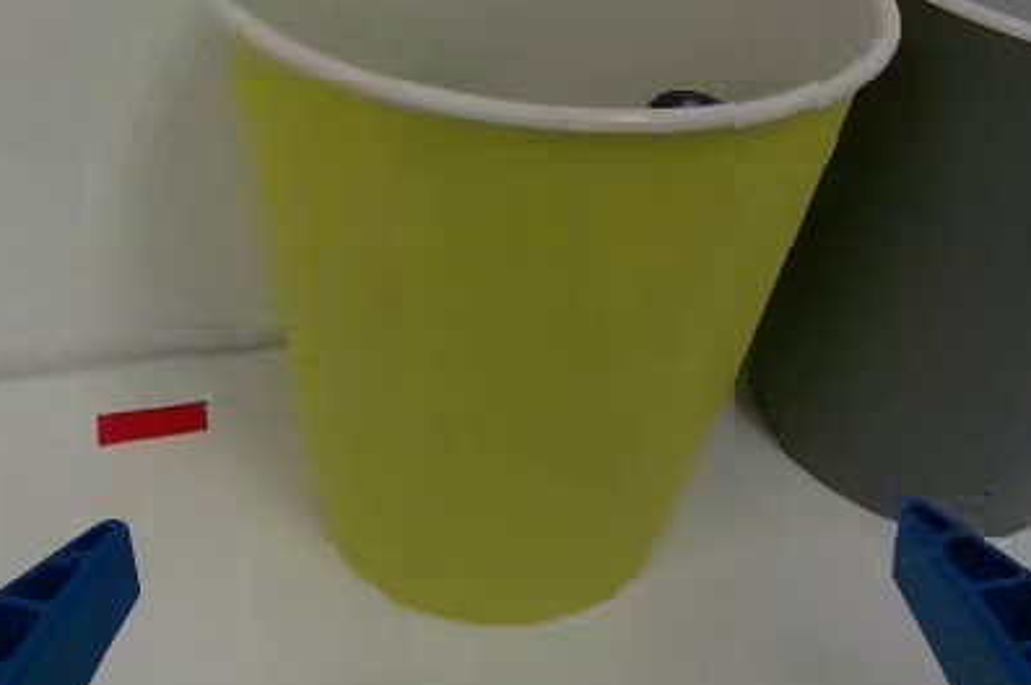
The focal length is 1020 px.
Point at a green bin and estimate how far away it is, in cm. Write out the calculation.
Pixel: (538, 323)
Edges: (273, 284), (826, 160)
Apparent size = √((826 - 273)² + (284 - 160)²) = 567 px
Physical size ≈ 17.0 cm
Depth = focal length · physical size / apparent size = 1020 · 17.0 / 567 = 30.6 cm
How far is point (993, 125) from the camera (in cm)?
32.6
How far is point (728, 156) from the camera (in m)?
0.251
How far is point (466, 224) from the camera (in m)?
0.257
